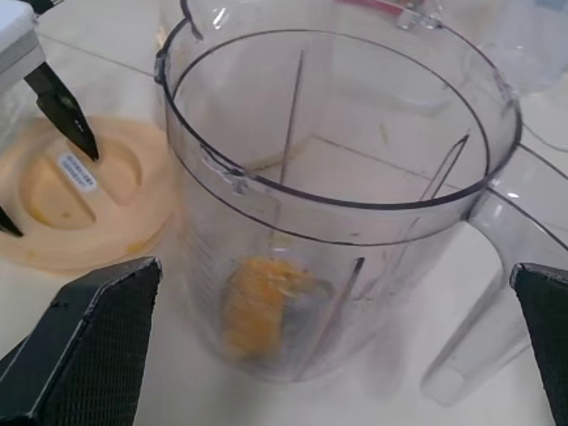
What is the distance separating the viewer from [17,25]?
0.23 m

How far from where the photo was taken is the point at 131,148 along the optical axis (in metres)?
0.37

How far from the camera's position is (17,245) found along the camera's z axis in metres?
0.31

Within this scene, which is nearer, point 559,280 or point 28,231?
point 559,280

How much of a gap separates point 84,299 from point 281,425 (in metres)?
0.22

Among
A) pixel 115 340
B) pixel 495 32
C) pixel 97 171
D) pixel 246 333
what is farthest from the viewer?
pixel 495 32

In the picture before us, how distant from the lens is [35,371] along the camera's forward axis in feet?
0.20

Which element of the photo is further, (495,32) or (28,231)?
(495,32)

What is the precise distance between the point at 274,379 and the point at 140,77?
300 mm

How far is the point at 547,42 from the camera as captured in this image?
533 millimetres

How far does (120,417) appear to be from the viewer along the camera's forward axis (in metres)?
0.07

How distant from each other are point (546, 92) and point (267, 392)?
43.7cm

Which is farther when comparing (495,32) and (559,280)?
(495,32)

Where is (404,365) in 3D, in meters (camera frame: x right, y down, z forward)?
(0.071, 0.090, 0.303)

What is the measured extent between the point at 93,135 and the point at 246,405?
0.700 feet

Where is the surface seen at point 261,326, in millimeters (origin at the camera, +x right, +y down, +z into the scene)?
(-10, 53, 238)

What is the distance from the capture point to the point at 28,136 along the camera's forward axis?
1.207ft

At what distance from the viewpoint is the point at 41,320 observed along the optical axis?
0.07m

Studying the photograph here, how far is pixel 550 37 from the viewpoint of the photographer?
1.736 feet

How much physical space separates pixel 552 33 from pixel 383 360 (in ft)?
1.31

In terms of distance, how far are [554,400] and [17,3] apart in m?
0.25

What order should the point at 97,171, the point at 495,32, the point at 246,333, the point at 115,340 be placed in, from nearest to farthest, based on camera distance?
the point at 115,340 → the point at 246,333 → the point at 97,171 → the point at 495,32

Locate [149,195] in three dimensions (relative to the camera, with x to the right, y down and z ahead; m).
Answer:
(-0.094, -0.012, 0.359)
